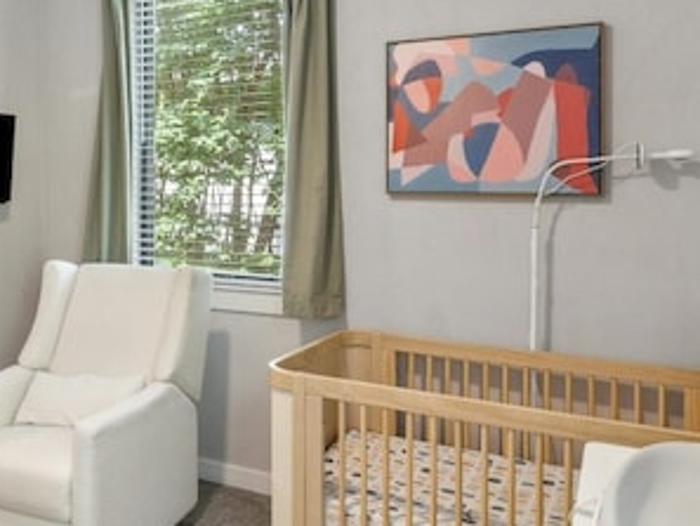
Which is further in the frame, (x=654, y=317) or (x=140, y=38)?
(x=140, y=38)

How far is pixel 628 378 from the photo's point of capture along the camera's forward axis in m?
2.61

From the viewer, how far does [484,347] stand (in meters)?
2.77

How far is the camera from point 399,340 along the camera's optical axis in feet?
9.39

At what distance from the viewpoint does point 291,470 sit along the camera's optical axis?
2.24 metres

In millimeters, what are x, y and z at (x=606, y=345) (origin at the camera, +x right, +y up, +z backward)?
(850, -274, -2760)

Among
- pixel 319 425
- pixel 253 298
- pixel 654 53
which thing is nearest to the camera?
pixel 319 425

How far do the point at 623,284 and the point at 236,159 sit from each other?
1574mm

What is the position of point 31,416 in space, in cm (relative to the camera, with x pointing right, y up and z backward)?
(-120, -59, -256)

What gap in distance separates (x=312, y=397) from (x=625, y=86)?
151 cm

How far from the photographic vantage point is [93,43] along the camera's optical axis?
10.9ft

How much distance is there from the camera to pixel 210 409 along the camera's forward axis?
10.7 feet

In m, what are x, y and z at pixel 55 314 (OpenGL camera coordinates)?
(-1.23, -0.22, -2.83)

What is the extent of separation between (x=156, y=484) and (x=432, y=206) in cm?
146

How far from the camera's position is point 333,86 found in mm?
2953

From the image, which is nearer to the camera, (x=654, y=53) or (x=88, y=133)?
(x=654, y=53)

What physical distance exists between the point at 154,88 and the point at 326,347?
1549 mm

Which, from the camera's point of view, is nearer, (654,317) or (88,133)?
(654,317)

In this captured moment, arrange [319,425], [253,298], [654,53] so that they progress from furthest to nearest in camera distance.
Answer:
[253,298] → [654,53] → [319,425]

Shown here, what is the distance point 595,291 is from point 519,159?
1.72 feet

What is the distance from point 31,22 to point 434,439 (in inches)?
109

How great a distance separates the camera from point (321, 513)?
2246 mm

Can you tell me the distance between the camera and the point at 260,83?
10.2 feet
